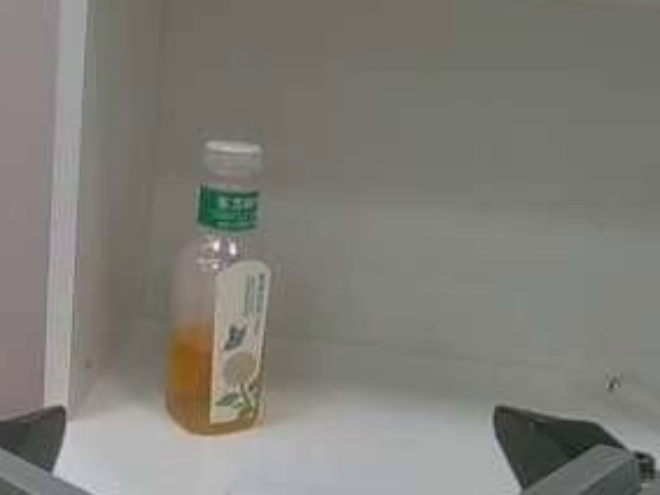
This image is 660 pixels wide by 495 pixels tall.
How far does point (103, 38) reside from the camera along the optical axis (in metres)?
0.62

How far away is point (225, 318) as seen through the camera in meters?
0.63

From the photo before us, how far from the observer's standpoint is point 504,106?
2.669 feet

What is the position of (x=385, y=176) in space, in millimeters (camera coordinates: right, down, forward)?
(48, -64, 832)

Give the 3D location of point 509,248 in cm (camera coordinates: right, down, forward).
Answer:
(15.8, 0.0, 84.4)

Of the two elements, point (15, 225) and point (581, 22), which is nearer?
point (581, 22)

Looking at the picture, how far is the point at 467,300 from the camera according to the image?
2.810 feet

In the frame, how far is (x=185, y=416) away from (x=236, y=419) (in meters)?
0.04

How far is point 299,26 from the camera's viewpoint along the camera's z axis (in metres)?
0.80

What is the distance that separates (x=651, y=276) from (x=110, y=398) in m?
0.48

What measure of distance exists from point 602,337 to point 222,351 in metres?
0.39

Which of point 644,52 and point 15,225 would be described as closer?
point 644,52

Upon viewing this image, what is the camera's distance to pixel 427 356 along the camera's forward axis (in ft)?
2.83

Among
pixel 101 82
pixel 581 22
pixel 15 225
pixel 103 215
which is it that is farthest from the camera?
pixel 15 225

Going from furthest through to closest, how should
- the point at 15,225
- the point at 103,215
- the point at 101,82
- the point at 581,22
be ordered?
the point at 15,225
the point at 581,22
the point at 103,215
the point at 101,82

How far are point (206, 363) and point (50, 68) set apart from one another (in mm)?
358

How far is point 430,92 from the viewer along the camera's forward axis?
2.663 ft

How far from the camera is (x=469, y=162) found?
2.710 feet

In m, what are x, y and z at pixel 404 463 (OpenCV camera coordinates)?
(0.050, 0.150, 0.653)

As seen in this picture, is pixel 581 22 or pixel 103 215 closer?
pixel 103 215

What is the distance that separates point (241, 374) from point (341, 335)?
0.23m

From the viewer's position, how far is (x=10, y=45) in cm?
82.4

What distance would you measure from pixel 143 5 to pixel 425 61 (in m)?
0.25
